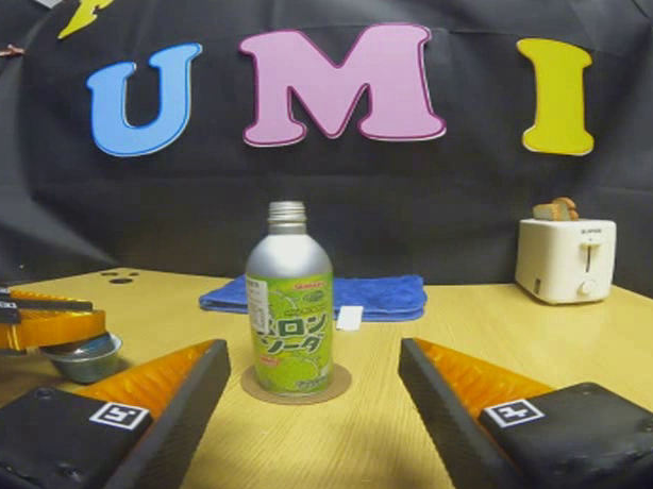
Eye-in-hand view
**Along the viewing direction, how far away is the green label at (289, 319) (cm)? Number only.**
23.2

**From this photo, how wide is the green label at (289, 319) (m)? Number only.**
0.062

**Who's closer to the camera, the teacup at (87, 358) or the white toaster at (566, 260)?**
teacup

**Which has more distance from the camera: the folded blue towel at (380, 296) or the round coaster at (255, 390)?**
folded blue towel

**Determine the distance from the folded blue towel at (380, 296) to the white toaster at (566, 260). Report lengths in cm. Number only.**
29.3

